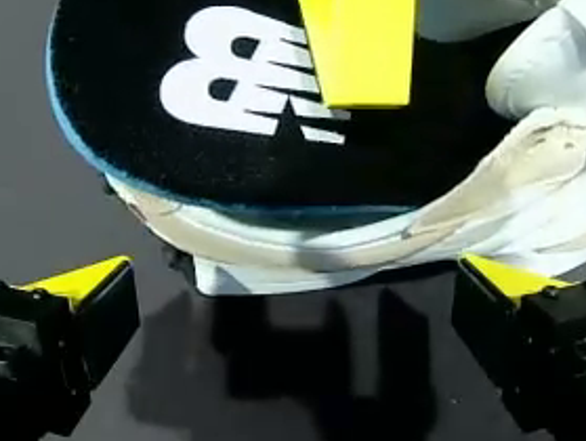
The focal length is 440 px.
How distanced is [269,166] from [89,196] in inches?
6.89

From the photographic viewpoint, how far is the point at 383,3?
7.8 cm

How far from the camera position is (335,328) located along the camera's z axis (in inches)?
7.75

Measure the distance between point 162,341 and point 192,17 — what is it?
0.542ft

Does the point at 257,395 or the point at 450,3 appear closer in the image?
the point at 450,3

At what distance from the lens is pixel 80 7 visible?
0.064 metres

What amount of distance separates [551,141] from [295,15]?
7.0cm

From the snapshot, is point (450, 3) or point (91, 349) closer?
point (91, 349)

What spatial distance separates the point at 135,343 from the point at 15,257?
0.086 metres

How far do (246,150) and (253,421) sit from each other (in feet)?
0.516

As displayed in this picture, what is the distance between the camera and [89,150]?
0.203ft

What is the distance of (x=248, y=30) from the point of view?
7.9 centimetres

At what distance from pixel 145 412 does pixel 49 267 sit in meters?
0.090

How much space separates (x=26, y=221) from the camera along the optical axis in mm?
218

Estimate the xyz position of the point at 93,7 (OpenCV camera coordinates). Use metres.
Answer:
(-0.035, -0.035, 0.065)

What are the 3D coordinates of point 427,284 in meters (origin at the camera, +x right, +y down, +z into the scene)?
(0.060, 0.031, 0.197)

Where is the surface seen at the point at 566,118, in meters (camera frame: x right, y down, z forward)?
(0.067, -0.021, 0.093)

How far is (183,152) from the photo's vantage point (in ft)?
0.226

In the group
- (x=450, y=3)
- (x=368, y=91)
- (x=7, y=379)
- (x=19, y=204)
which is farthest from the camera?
(x=19, y=204)

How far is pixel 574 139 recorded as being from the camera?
9.9 cm

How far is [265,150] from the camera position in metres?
0.077

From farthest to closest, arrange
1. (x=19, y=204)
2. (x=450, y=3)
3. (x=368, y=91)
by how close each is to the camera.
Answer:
1. (x=19, y=204)
2. (x=450, y=3)
3. (x=368, y=91)

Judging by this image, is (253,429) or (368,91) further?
(253,429)
